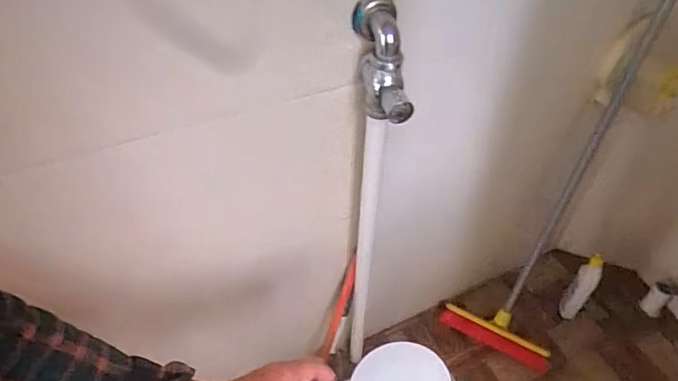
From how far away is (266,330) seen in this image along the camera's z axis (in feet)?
3.40

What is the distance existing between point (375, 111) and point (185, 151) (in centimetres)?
26.5

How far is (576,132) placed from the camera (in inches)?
42.71

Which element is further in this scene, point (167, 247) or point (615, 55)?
point (615, 55)

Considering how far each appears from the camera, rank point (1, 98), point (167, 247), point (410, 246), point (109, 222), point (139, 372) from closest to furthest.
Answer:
point (139, 372) → point (1, 98) → point (109, 222) → point (167, 247) → point (410, 246)

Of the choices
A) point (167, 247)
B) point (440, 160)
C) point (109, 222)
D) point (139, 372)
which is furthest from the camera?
point (440, 160)

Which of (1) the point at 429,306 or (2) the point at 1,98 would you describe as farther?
(1) the point at 429,306

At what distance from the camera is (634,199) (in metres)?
1.42

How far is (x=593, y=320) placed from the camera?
142.2 centimetres

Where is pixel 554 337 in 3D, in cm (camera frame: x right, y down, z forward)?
(61.5, 41.7, 139.2)

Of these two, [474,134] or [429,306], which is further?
[429,306]

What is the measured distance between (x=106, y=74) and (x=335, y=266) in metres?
0.58

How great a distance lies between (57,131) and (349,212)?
19.83 inches

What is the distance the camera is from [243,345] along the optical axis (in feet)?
3.40

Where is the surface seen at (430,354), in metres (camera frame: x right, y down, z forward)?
(0.095, 0.171, 0.519)

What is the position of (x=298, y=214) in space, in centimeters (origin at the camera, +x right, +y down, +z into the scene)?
(-7.2, 4.3, 91.2)

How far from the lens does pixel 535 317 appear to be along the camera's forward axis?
1.43 metres

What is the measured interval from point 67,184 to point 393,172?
1.931 feet

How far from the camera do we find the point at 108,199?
672mm

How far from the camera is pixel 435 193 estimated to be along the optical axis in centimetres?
113.0

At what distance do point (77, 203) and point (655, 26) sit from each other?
1.00m

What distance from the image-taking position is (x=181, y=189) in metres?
0.77

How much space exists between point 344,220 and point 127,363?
54.6cm
